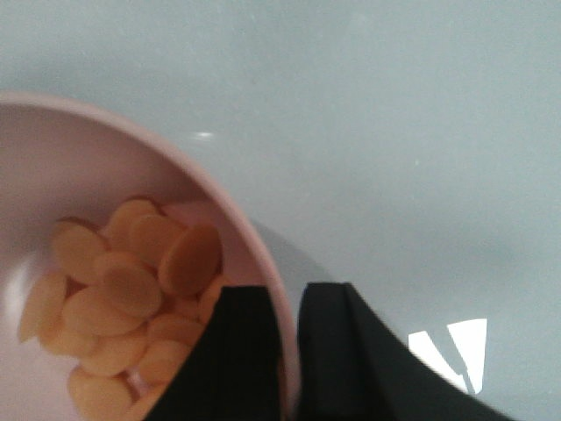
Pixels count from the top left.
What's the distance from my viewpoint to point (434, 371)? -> 7.6 centimetres
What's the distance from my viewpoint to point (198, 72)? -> 15.2 centimetres
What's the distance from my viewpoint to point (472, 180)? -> 14.2 centimetres
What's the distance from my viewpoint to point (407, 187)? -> 14.4 centimetres
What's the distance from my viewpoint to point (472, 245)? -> 14.2 centimetres
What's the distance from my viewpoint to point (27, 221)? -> 14.8 centimetres
